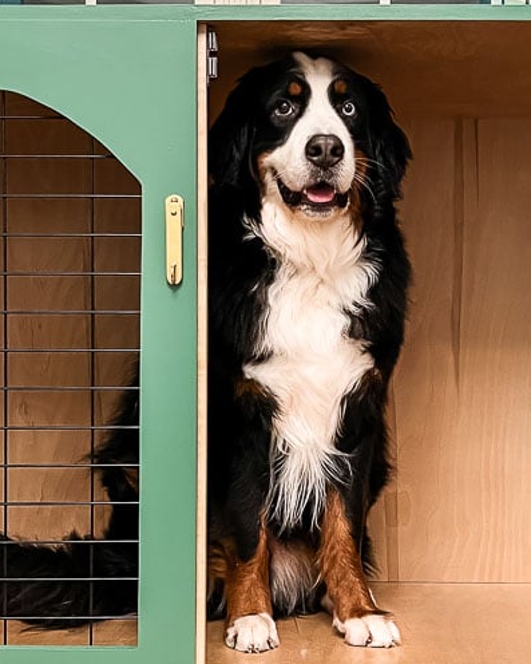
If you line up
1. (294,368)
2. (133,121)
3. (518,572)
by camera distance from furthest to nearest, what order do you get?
1. (518,572)
2. (294,368)
3. (133,121)

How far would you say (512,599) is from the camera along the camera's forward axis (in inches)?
73.8

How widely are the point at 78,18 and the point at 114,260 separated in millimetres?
710

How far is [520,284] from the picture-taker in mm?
2038

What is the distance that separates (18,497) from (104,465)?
382 mm

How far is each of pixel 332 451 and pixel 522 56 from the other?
66 cm

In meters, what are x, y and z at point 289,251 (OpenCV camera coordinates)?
(0.04, -0.12, 1.63)

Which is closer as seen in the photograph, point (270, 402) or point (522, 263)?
point (270, 402)

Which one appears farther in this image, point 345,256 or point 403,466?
point 403,466

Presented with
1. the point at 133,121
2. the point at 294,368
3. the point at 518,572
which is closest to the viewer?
the point at 133,121

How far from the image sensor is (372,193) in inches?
65.4

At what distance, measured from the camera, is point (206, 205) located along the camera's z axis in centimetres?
144

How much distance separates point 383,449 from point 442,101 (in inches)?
24.2

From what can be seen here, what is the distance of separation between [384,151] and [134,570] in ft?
2.56

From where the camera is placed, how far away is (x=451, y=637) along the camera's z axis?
162cm

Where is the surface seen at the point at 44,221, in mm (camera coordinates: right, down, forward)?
(-417, -207, 1981)

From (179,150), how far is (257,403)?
458 mm

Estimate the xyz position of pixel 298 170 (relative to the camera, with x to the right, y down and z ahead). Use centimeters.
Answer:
(5, -24, 157)

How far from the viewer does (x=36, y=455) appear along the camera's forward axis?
1995 mm

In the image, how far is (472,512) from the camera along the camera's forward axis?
6.64 ft

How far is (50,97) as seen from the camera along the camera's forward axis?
1.35 metres

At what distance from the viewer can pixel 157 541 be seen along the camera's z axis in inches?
52.5

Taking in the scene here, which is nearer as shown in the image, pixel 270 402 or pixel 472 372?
pixel 270 402
